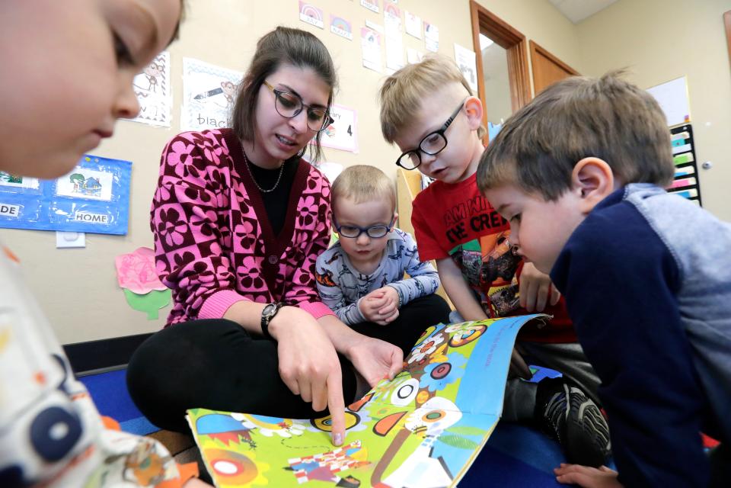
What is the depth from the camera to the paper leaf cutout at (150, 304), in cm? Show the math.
Edges: (125, 298), (171, 298)
True size parallel to the image plane ≈ 14.0 cm
Size in pixels = 171 − 125 = 46 px
Focal length ≈ 400 px
Distance from the camera = focal length × true size ÷ size in pixels = 400 × 14.0 ÷ 46 = 121.7 cm
